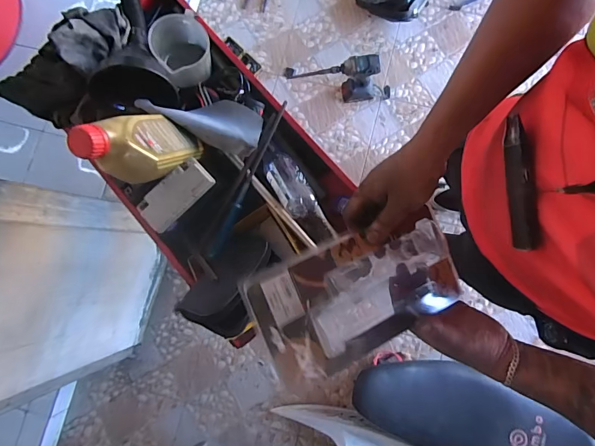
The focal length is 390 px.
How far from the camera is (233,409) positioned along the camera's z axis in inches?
54.80

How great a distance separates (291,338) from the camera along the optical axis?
1.388 feet

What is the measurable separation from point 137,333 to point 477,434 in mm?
1110

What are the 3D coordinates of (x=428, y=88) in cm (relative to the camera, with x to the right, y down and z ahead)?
(48.7, -50.1, 134.6)

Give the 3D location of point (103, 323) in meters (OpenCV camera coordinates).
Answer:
(-0.542, 0.277, 1.212)

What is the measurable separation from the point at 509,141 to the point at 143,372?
1.452 metres

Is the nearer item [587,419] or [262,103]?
[587,419]

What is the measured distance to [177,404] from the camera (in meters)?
1.420

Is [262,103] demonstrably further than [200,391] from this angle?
No

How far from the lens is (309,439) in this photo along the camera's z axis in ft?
4.429

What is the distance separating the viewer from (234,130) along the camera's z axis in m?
0.658

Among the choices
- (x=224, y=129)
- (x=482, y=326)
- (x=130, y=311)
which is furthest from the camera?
(x=130, y=311)

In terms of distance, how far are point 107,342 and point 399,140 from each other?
112.2 cm

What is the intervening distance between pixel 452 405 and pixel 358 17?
1.391 meters

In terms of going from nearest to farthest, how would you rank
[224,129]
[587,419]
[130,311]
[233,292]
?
[587,419], [233,292], [224,129], [130,311]

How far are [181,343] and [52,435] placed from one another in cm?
48.7

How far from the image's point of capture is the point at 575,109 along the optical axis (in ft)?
0.881

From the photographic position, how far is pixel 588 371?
378mm

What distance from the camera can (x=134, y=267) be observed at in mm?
1300

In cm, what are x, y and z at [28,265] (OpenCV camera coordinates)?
(-54.8, 8.1, 88.9)

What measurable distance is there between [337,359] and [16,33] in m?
1.787

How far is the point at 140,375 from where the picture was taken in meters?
1.452

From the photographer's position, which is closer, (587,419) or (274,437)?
(587,419)
